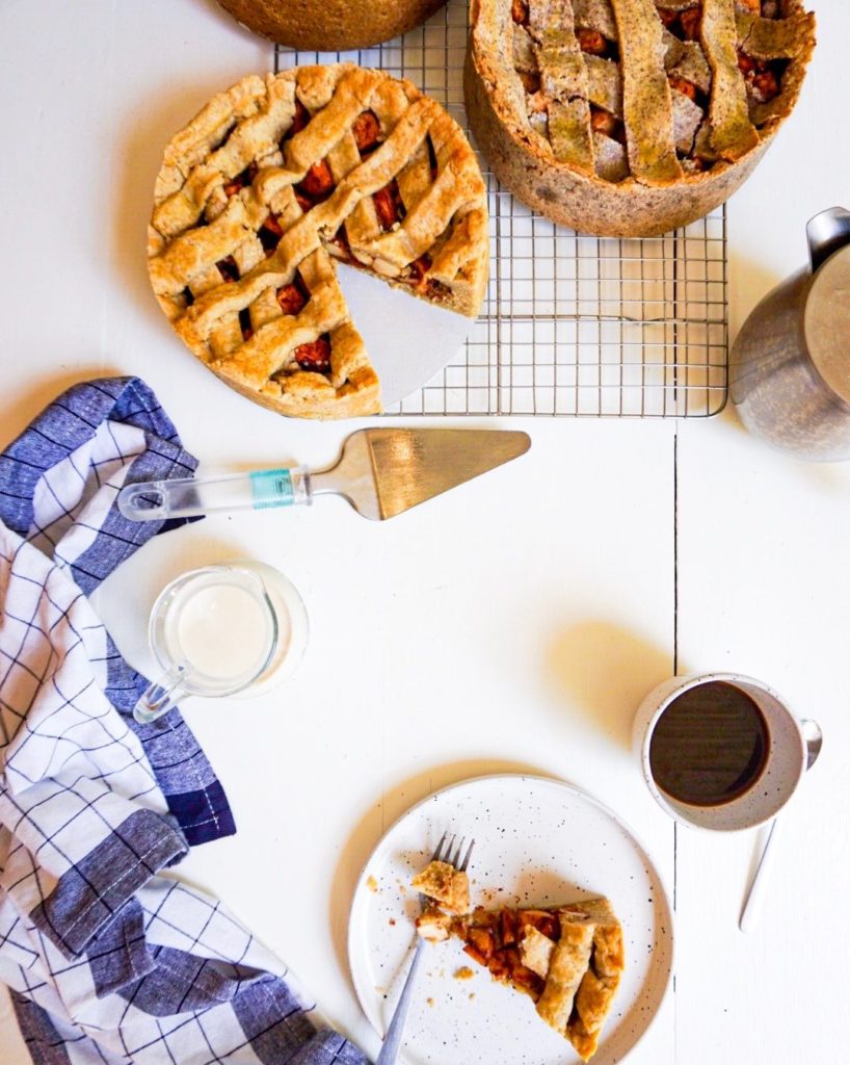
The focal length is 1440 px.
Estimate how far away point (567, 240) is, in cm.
88.8
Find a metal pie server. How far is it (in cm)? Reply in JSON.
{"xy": [354, 477], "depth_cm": 87.6}
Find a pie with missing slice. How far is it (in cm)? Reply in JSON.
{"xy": [311, 219], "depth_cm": 83.6}
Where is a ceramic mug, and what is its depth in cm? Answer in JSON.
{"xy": [761, 786], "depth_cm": 83.2}
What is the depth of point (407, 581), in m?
0.889
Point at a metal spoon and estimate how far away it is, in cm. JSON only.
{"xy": [766, 853], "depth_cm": 87.8}
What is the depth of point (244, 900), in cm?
88.6
